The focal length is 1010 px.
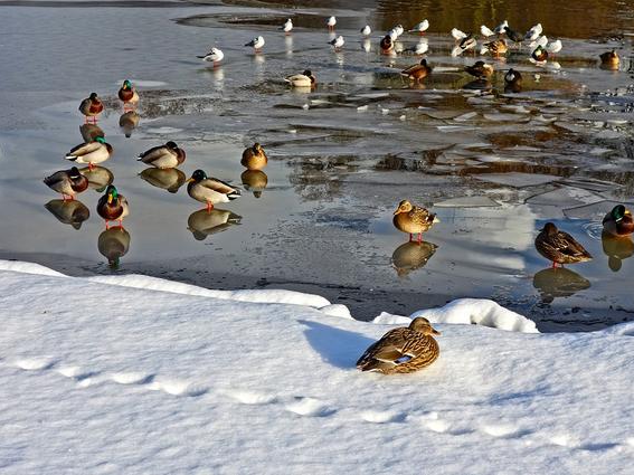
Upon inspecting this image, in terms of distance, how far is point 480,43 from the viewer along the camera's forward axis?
86.6ft

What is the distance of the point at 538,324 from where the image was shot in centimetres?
813

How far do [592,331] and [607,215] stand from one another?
2.69m

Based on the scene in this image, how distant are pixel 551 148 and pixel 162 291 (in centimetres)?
752

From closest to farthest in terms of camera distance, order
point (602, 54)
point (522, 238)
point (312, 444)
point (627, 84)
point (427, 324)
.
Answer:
point (312, 444) < point (427, 324) < point (522, 238) < point (627, 84) < point (602, 54)

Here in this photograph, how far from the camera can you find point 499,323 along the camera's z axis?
26.0 feet

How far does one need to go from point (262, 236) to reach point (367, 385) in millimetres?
4167

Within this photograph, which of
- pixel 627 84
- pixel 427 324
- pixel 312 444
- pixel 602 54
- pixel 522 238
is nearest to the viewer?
pixel 312 444

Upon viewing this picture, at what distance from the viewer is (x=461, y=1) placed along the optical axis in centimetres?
3701

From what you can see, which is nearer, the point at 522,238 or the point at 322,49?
the point at 522,238

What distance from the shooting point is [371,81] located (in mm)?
19871

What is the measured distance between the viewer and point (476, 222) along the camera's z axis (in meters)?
10.6

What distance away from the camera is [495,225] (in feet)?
34.5

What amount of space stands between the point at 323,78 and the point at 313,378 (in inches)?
560

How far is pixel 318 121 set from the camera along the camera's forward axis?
1572 cm

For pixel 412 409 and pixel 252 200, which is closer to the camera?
pixel 412 409

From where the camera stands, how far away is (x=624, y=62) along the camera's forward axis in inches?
873

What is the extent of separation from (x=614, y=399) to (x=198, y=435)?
2516 millimetres

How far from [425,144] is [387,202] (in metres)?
2.97

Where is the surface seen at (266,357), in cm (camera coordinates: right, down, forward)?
(-33, 79, 668)

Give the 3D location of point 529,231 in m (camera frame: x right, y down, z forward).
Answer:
(2.17, -0.06, 10.33)

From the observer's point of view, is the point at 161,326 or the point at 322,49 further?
the point at 322,49

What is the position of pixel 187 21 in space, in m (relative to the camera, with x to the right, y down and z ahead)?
(-3.72, -6.19, 28.97)
